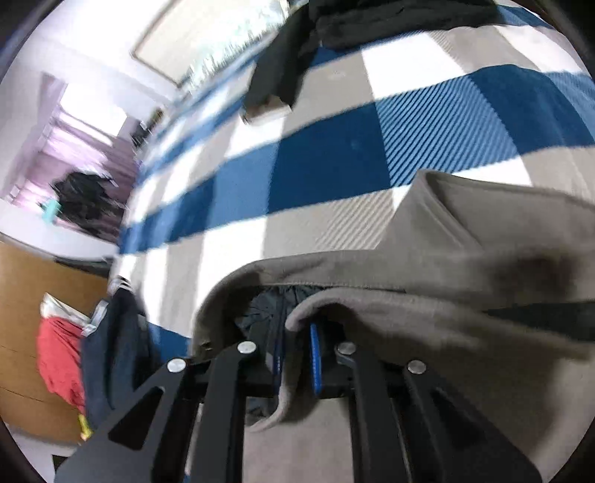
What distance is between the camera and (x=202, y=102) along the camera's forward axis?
0.756 meters

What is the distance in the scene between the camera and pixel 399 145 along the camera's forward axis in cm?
22.2

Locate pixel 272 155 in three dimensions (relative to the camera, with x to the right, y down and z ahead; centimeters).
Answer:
(-4.7, -15.0, 35.0)

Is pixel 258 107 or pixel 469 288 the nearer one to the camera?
pixel 469 288

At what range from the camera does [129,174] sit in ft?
9.289

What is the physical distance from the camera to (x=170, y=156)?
28.31 inches

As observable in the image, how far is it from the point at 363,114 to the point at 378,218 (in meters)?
0.158

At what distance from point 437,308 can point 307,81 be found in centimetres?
45.4

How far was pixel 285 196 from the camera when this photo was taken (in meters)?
0.304

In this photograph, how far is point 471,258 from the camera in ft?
0.400

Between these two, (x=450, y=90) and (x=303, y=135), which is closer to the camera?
(x=450, y=90)

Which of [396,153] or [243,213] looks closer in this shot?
[396,153]

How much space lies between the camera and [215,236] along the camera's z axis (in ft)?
1.228

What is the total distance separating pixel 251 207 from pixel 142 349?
14.47 inches

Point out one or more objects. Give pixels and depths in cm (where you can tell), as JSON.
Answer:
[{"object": "checked bed cover", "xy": [335, 160], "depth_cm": 27.1}, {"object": "black garment", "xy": [282, 74], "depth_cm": 36.2}, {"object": "wooden panel", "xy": [29, 297]}, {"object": "grey-brown garment", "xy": [464, 297], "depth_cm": 11.7}, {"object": "red cloth", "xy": [59, 356]}]

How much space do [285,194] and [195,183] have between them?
313 mm

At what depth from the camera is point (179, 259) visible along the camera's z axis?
0.429 m

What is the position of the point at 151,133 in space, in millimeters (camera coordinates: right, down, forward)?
(-1206, -927, 1383)
